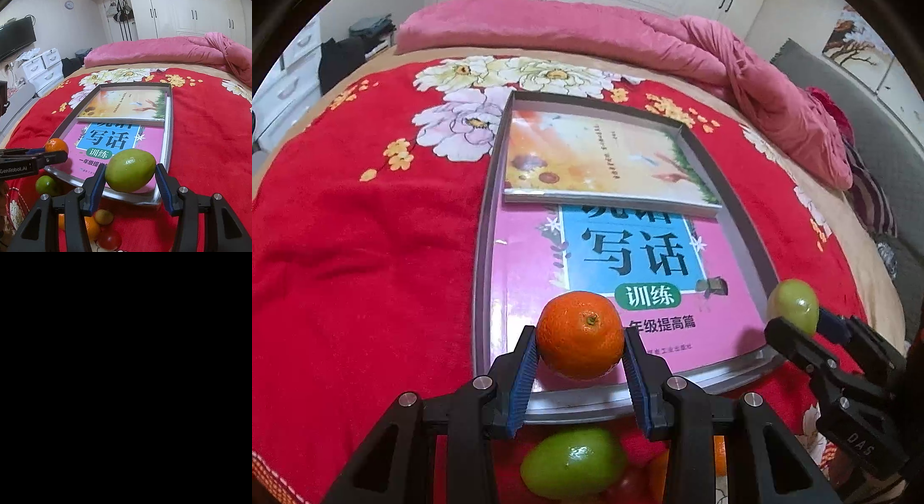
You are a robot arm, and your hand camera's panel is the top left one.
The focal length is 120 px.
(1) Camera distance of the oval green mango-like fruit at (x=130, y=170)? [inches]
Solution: 3.7
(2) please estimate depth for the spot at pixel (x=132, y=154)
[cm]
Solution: 10.6
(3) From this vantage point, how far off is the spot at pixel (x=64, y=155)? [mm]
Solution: 165
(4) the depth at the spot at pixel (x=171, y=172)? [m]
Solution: 0.154
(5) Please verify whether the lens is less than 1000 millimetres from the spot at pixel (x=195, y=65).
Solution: Yes.
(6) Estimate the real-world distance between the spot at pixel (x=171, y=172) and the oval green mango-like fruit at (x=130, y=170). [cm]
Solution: 9.0
